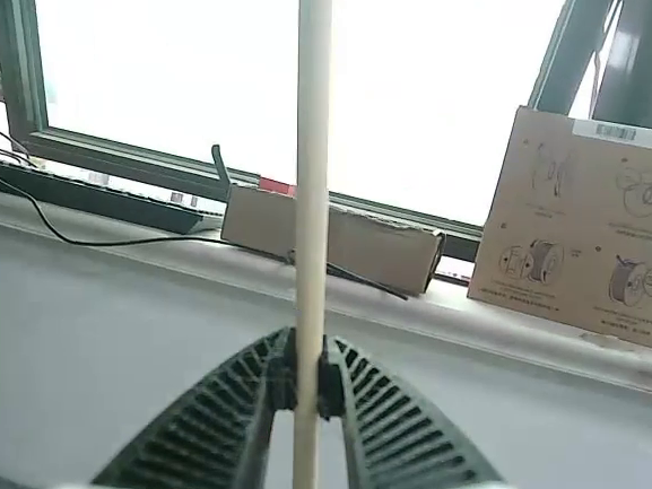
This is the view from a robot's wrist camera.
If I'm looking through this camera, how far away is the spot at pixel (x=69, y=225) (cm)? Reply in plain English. Depth: 43.2 cm.
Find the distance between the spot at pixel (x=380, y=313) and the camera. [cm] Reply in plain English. I'd say 40.7 cm.
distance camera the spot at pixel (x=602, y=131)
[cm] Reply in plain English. The spot at pixel (x=602, y=131) sits about 42.7 cm away.
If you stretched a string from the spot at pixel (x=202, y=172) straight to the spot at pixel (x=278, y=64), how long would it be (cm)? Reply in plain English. Roughly 17.3 cm in a straight line.
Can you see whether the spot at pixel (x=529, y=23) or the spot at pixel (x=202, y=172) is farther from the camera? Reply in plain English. The spot at pixel (x=202, y=172) is more distant.
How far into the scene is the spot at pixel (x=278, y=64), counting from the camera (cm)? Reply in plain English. Approximately 66.8 cm.
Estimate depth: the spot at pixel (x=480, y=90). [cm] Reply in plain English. The camera is 62.4 cm from the spot at pixel (x=480, y=90).
